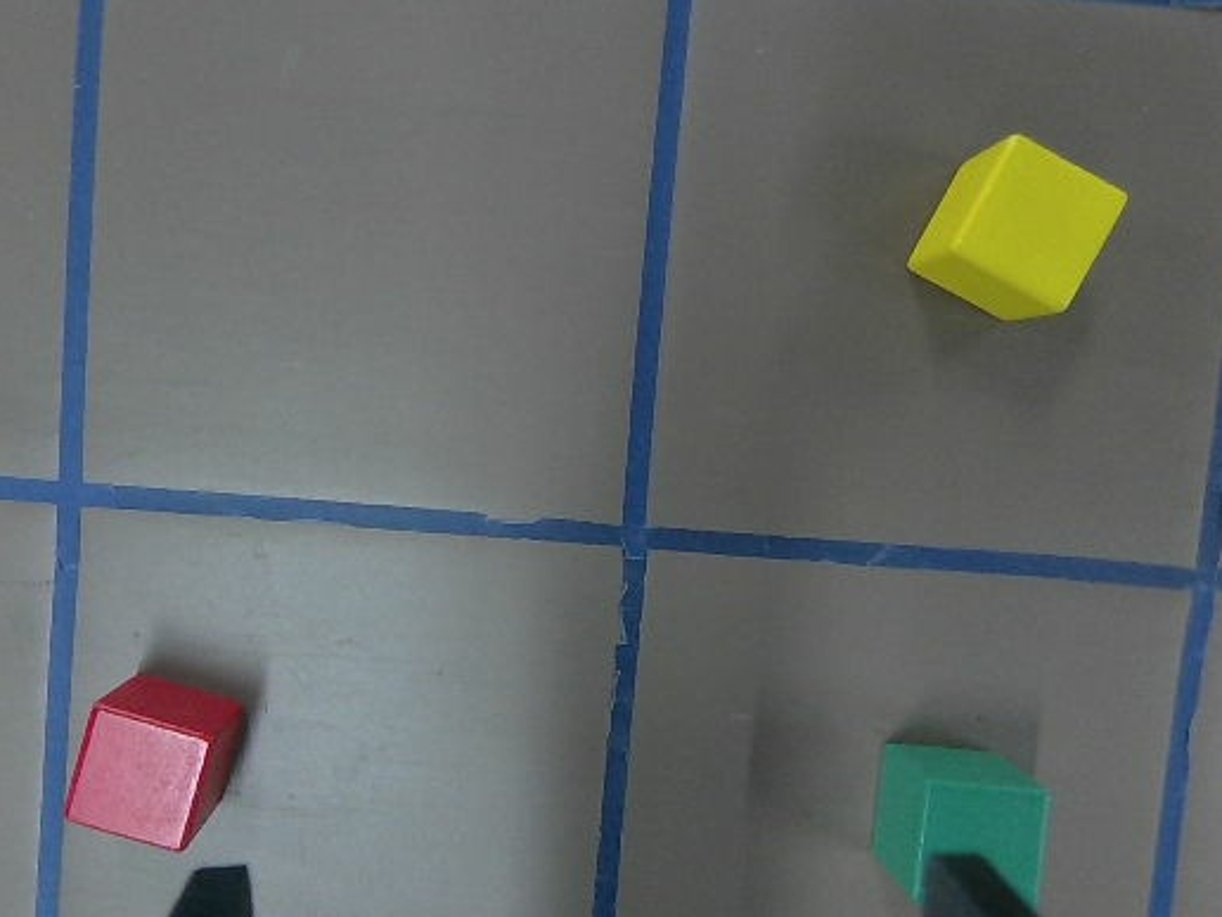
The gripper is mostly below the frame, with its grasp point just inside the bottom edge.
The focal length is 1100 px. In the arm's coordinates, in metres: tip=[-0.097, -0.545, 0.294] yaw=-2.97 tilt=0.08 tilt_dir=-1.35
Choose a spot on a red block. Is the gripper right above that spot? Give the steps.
Red block: at (159, 752)
Going straight down, the gripper lands at: (533, 600)
Error right in the image ~ -0.145 m
Error up in the image ~ -0.049 m
Image right, in the arm's axes = (cos(yaw), sin(yaw)) = (cos(-2.97), sin(-2.97)) = (-0.985, -0.171)
Image up, in the arm's axes = (-sin(yaw), cos(yaw)) = (0.171, -0.985)
Move = error right * image right + error up * image up = -0.145 * (-0.985, -0.171) + (-0.049) * (0.171, -0.985) = (0.134, 0.073) m
Target = tip + move = (-0.097, -0.545) + (0.134, 0.073) = (0.037, -0.472) m
Distance to move = sqrt(0.134**2 + 0.073**2) = 0.153 m
Lined up (within 0.02 m)? 0.153 >= 0.02, so no
